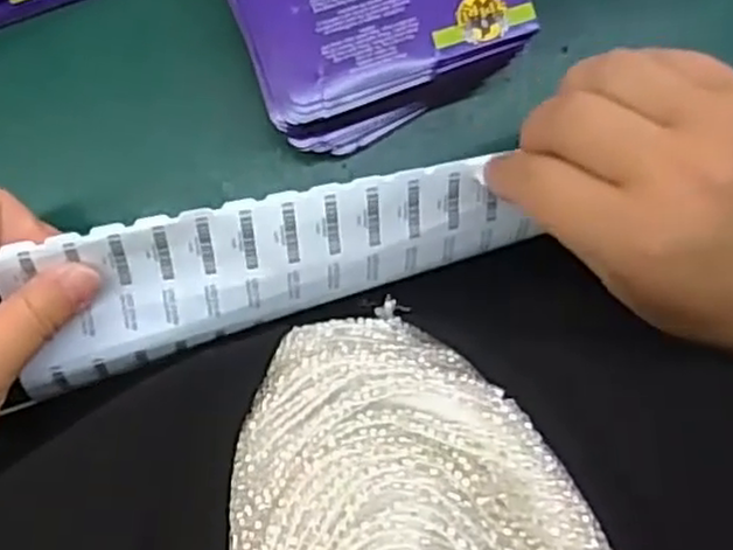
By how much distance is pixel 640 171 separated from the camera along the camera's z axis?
25.6 centimetres

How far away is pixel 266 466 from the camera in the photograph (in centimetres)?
22.7

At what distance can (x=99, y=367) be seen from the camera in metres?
0.33

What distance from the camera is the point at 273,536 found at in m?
0.21

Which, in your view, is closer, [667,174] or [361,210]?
[667,174]

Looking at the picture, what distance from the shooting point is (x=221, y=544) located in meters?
0.21

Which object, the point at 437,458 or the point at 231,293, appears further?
the point at 231,293

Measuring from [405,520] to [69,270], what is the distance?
153 millimetres

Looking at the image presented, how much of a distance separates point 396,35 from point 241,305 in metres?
0.12

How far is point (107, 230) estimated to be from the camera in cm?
29.3

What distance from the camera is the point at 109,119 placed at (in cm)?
36.2

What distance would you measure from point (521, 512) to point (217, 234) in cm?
14.8

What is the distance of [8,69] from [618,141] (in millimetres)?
255

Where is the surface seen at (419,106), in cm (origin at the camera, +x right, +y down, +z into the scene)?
(2.2, -7.2, 35.4)

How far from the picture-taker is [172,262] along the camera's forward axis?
0.31 meters

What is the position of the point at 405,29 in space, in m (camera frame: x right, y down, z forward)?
(0.014, -0.091, 0.304)

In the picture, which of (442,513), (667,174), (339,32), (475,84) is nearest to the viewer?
(442,513)

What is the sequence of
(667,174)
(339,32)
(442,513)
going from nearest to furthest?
(442,513) → (667,174) → (339,32)

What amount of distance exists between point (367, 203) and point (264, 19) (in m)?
0.08

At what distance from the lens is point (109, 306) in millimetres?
313

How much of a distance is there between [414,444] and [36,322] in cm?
14.2

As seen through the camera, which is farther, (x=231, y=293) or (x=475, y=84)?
(x=475, y=84)

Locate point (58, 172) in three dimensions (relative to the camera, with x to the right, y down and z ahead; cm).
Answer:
(-13.6, -4.5, 36.0)
